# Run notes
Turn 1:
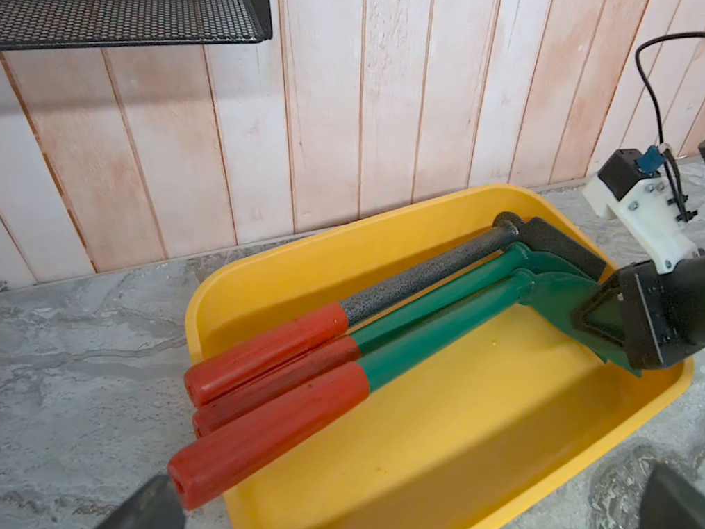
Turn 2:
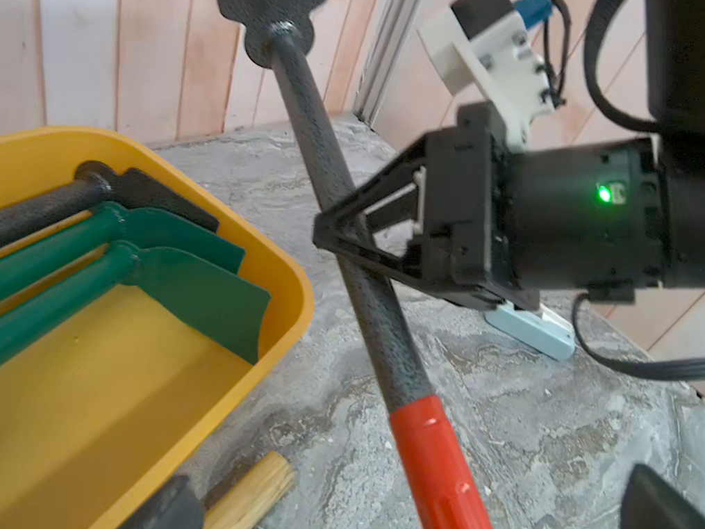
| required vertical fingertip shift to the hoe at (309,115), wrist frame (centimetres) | up by 2.3 |
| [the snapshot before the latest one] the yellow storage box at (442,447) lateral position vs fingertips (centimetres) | right by 2.4 |
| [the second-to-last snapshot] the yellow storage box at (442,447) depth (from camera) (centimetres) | 35.7 |
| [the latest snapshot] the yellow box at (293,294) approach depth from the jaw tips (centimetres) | 21.5 |
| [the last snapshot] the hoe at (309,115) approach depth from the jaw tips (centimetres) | 18.5 |
